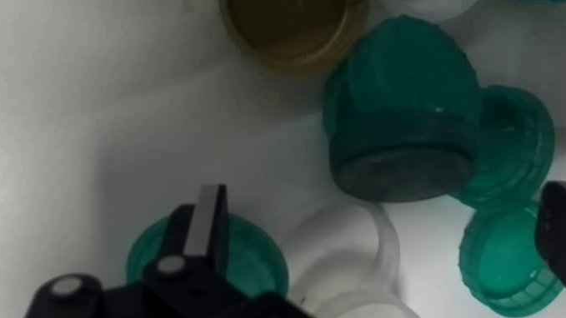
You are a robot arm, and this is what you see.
Determine whether the spot at (x=271, y=248) or the teal cap at (x=505, y=259) is closer to the camera.
spot at (x=271, y=248)
What depth does the camera see the spot at (x=437, y=181) at (mm)? Digits only.
156
I'd like the distance from the camera to the spot at (x=563, y=224). Give it in mm. Digits only.
151
Compute the norm of the vector from the teal cap at (x=505, y=259) to the spot at (x=245, y=226). Give it in mm. Digits only.
95
I want to know how far the spot at (x=262, y=175) is from the camera. Give it in mm. Digits only.
167
How far away from the viewer does the spot at (x=127, y=268) sit (mm)? Digits only.
158
Looking at this photo, what's the depth of the spot at (x=245, y=226) (mm)? Digits only.
164
the camera and the spot at (x=146, y=27) more than 270 mm apart?
No.
